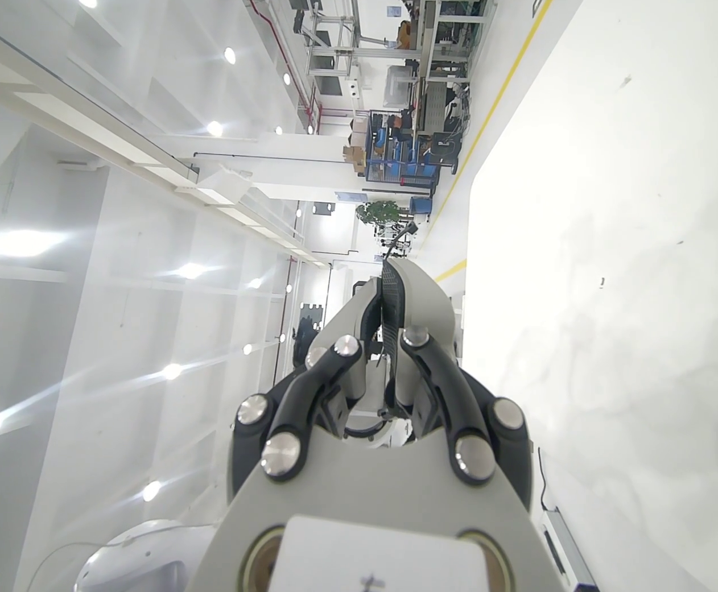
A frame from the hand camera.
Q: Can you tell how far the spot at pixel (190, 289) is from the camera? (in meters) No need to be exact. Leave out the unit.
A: 5.66
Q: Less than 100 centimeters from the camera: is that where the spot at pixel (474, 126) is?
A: no
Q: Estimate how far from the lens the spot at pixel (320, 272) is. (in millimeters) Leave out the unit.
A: 8503
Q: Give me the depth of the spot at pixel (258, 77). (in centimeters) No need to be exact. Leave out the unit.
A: 581
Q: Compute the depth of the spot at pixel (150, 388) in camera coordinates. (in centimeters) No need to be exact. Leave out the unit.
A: 512
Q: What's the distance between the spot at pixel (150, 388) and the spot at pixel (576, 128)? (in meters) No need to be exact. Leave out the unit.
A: 6.56
